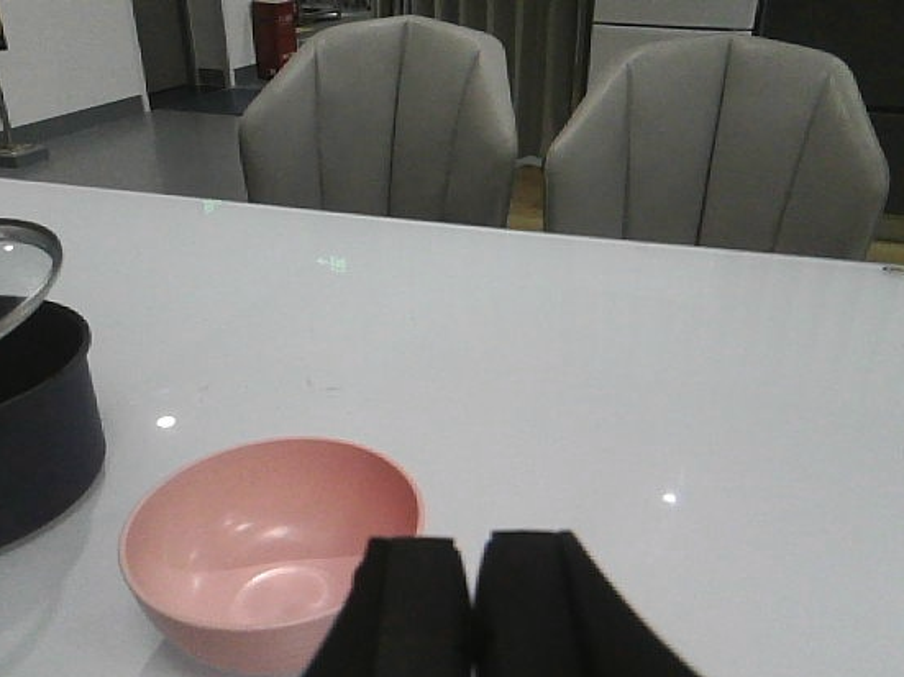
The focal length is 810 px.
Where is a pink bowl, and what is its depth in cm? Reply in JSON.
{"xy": [240, 553], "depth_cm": 39.7}
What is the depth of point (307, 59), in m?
1.352
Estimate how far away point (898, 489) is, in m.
0.489
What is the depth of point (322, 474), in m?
0.421
